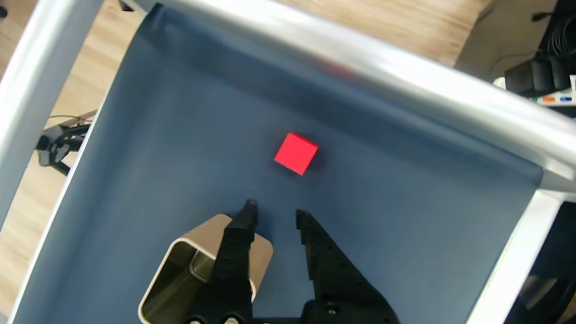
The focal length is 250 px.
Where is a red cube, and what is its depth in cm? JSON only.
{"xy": [297, 152], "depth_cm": 21.8}
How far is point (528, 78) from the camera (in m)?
0.412
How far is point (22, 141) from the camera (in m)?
0.200
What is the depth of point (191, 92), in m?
0.256
